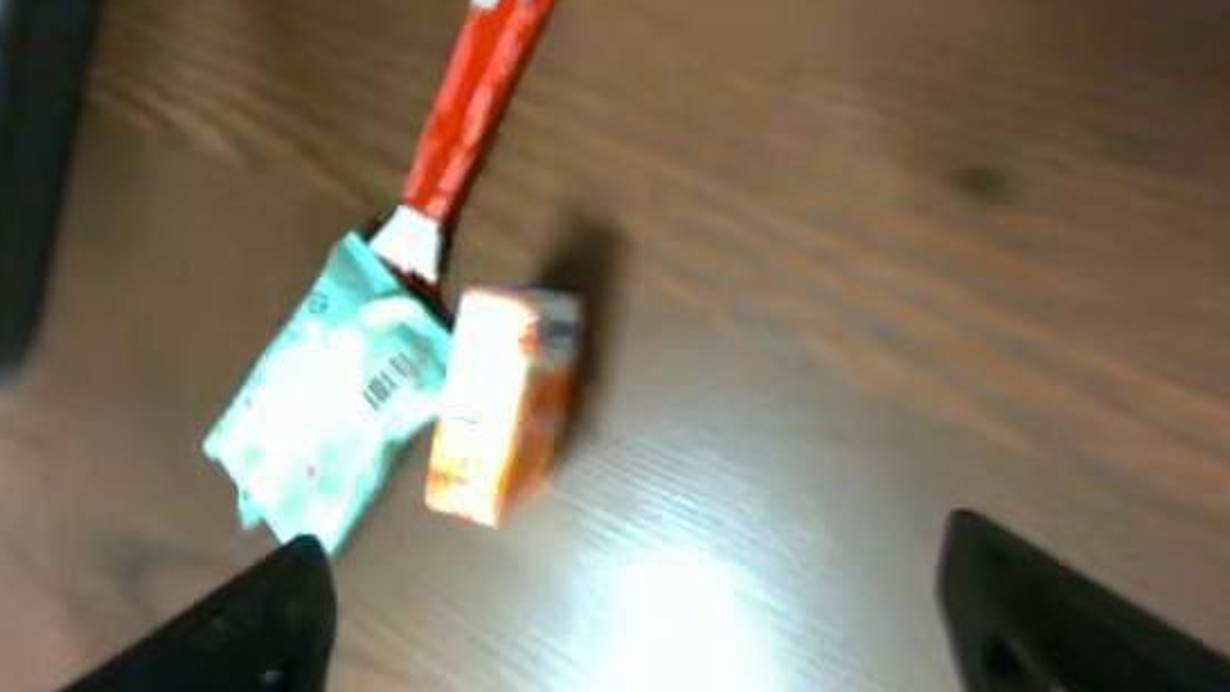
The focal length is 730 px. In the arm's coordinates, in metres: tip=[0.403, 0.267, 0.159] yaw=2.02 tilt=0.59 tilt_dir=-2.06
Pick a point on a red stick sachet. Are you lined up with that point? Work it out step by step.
Red stick sachet: at (478, 73)
Spot straight below the gripper: (801, 439)
Gap right in the image ≈ -0.118 m
Gap up in the image ≈ 0.137 m
Image right, in the arm's axes = (cos(yaw), sin(yaw)) = (cos(2.02), sin(2.02)) = (-0.434, 0.901)
Image up, in the arm's axes = (-sin(yaw), cos(yaw)) = (-0.901, -0.434)
Move = gap right × image right + gap up × image up = -0.118 × (-0.434, 0.901) + 0.137 × (-0.901, -0.434) = (-0.072, -0.166) m
Goal = tip + move = (0.403, 0.267) + (-0.072, -0.166) = (0.331, 0.101) m
Length of the move = √((-0.072)² + (-0.166)²) = 0.181 m
Lined up (within 0.02 m)? 0.181 ≥ 0.02, so no
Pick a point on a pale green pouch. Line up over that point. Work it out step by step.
Pale green pouch: at (330, 404)
Spot straight below the gripper: (801, 439)
Gap right in the image ≈ -0.180 m
Gap up in the image ≈ 0.008 m
Image right, in the arm's axes = (cos(yaw), sin(yaw)) = (cos(2.02), sin(2.02)) = (-0.434, 0.901)
Image up, in the arm's axes = (-sin(yaw), cos(yaw)) = (-0.901, -0.434)
Move = gap right × image right + gap up × image up = -0.180 × (-0.434, 0.901) + 0.008 × (-0.901, -0.434) = (0.071, -0.166) m
Goal = tip + move = (0.403, 0.267) + (0.071, -0.166) = (0.474, 0.101) m
Length of the move = √(0.071² + (-0.166)²) = 0.181 m
Lined up already (within 0.02 m)? 0.181 ≥ 0.02, so no
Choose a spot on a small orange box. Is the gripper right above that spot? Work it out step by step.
Small orange box: at (505, 404)
Spot straight below the gripper: (801, 439)
Gap right in the image ≈ -0.085 m
Gap up in the image ≈ 0.013 m
Image right, in the arm's axes = (cos(yaw), sin(yaw)) = (cos(2.02), sin(2.02)) = (-0.434, 0.901)
Image up, in the arm's axes = (-sin(yaw), cos(yaw)) = (-0.901, -0.434)
Move = gap right × image right + gap up × image up = -0.085 × (-0.434, 0.901) + 0.013 × (-0.901, -0.434) = (0.025, -0.082) m
Goal = tip + move = (0.403, 0.267) + (0.025, -0.082) = (0.428, 0.185) m
Length of the move = √(0.025² + (-0.082)²) = 0.086 m
Lined up (within 0.02 m)? 0.086 ≥ 0.02, so no
